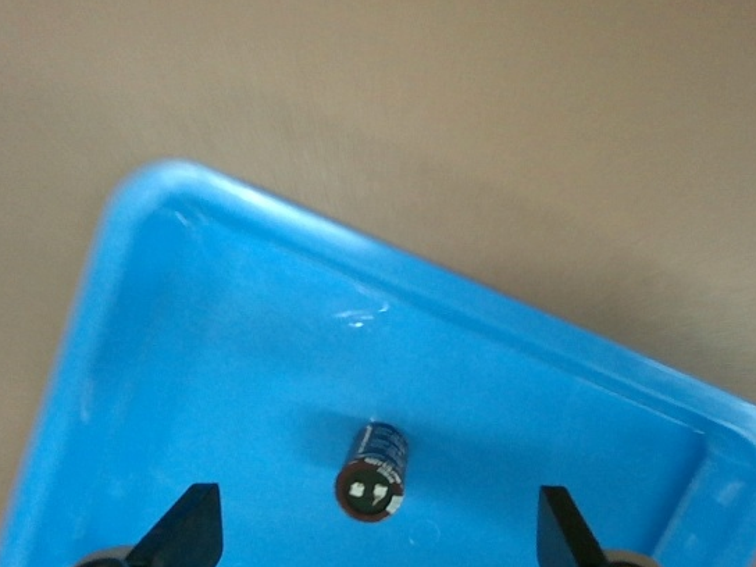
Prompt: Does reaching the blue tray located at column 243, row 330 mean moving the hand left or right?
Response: Left

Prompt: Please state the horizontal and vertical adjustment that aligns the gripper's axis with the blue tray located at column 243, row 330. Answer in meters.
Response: Left by 0.075 meters and up by 0.044 meters

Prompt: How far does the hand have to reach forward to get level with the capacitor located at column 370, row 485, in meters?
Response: 0.062 meters

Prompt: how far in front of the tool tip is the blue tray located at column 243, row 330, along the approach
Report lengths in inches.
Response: 4.3 inches

